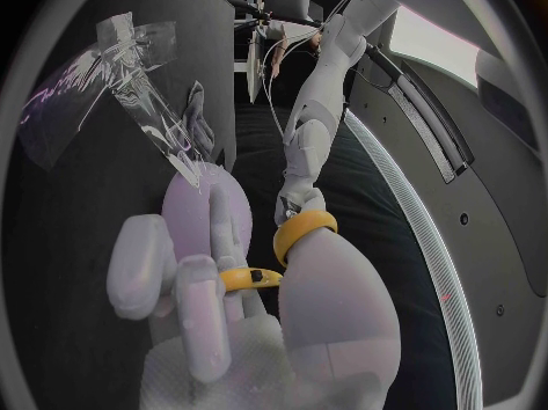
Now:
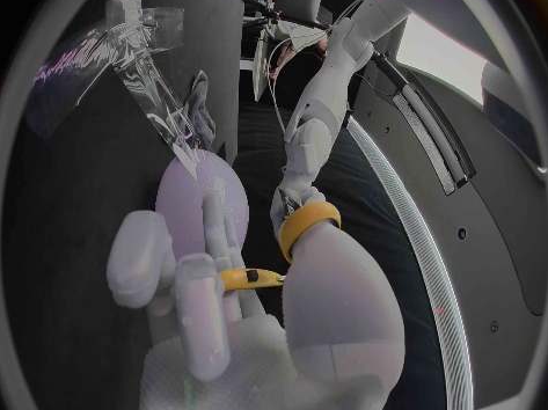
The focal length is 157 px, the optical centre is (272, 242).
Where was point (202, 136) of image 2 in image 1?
[201, 146]
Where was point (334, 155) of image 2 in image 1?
[333, 150]
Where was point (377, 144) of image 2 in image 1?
[374, 135]
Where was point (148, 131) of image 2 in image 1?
[149, 149]
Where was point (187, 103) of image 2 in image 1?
[184, 116]
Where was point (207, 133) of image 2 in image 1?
[207, 143]
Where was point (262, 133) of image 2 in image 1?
[259, 134]
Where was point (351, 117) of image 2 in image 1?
[348, 110]
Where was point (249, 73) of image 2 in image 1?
[243, 75]
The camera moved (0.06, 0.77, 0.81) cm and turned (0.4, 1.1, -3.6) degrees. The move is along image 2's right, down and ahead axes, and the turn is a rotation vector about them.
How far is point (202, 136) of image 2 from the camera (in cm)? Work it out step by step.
In image 1: (201, 146)
Lens distortion: too large to triangulate
Depth ≈ 28.6 cm
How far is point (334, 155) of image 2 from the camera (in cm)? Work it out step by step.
In image 1: (333, 150)
Lens distortion: too large to triangulate
Depth ≈ 168.5 cm
